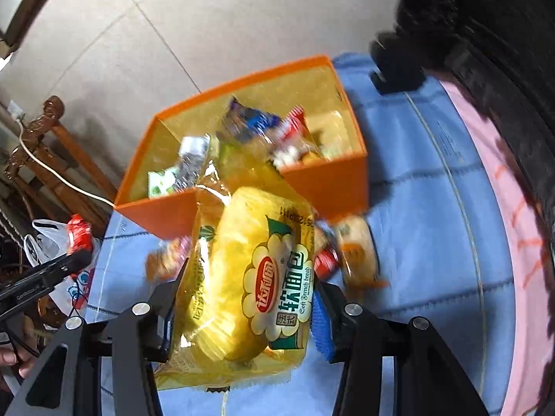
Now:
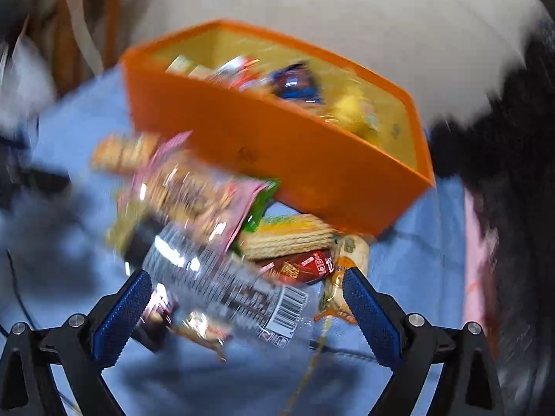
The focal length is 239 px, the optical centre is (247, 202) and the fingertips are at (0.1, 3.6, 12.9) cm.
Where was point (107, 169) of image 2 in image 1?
[161, 278]
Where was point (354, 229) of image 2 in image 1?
[345, 212]
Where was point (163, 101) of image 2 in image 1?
[162, 217]
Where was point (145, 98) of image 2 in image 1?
[149, 222]
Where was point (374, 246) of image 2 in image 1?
[372, 212]
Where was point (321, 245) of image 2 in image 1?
[322, 247]
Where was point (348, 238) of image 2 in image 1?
[341, 225]
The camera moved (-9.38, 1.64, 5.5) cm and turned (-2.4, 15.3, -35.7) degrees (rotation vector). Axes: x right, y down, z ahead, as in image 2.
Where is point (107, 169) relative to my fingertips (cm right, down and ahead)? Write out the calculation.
Same point in image 1: (161, 278)
Lens distortion: too large to triangulate
Depth ≈ 23.7 cm
Right of the camera ≈ -15.9 cm
Down from the camera ≈ -3.8 cm
Offset = (right, down, depth) - fingertips = (-15.9, -3.8, 23.7) - (0.1, 3.6, 12.9) = (-16.0, -7.4, 10.8) cm
Between the fingers? no
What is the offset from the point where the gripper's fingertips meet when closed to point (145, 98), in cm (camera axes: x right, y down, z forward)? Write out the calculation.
Same point in image 1: (149, 222)
Lens distortion: too large to triangulate
Depth ≈ 23.1 cm
Right of the camera ≈ -11.4 cm
Down from the camera ≈ -11.7 cm
Offset = (right, down, depth) - fingertips = (-11.4, -11.7, 23.1) - (0.1, 3.6, 12.9) = (-11.5, -15.3, 10.2) cm
Between the fingers? no
